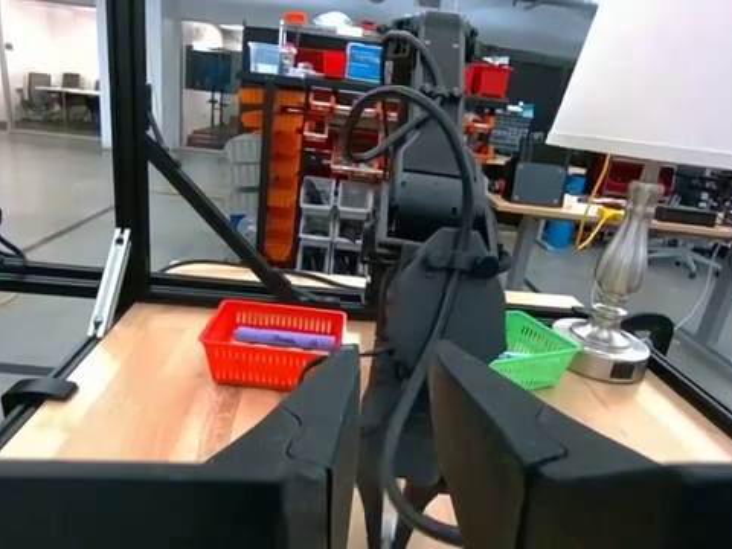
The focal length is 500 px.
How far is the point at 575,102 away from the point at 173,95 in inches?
192.52

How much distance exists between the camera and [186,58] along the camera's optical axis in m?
4.645

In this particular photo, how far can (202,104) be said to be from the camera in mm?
4758

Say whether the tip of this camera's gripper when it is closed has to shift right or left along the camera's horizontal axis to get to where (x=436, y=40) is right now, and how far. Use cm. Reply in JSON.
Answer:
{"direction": "right", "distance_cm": 5.2}

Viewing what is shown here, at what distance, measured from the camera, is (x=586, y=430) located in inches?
2.65

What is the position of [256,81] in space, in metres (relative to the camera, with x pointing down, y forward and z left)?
(-0.992, 2.504, 0.563)

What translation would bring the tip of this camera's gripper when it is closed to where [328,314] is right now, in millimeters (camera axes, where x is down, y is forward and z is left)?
(31, 499, 52)

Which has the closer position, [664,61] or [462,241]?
[462,241]

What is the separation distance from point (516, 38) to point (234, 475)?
5123mm

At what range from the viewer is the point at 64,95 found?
16.458ft

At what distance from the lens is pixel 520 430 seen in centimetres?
6.7

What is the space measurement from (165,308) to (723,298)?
3004 millimetres

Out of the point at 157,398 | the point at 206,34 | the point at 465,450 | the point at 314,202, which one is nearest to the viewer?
the point at 465,450

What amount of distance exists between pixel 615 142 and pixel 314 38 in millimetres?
2656

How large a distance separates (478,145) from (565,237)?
1841mm

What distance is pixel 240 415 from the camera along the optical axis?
1.565 ft

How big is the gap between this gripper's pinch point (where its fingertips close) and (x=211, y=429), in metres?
0.394

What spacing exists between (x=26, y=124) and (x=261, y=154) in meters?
4.011

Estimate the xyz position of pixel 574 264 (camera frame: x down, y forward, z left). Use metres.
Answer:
(-0.075, 3.798, -1.570)

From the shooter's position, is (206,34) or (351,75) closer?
(351,75)

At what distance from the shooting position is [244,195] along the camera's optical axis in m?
2.731

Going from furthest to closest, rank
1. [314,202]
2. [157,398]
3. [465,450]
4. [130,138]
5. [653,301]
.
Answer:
[653,301] > [314,202] > [130,138] > [157,398] > [465,450]

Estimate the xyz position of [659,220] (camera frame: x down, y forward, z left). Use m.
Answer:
(-0.260, 2.423, -1.408)

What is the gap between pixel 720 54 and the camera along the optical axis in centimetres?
50.9

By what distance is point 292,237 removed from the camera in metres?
2.610

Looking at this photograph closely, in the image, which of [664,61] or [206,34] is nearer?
[664,61]

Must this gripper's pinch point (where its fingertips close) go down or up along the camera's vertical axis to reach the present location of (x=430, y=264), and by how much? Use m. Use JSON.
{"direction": "up", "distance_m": 0.024}
